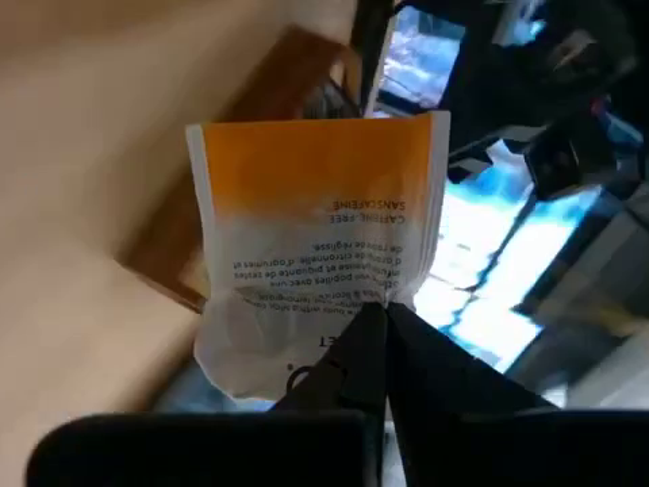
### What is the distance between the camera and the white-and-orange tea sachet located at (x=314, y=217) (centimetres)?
12.0 cm.

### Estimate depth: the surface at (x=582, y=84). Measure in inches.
9.5 in.

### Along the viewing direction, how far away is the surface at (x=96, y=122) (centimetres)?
23.0 cm.

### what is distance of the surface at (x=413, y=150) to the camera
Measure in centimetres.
11.4 cm.

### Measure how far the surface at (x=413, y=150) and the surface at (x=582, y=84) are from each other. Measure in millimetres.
189 mm.

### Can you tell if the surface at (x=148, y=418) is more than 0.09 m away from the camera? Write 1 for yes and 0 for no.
0

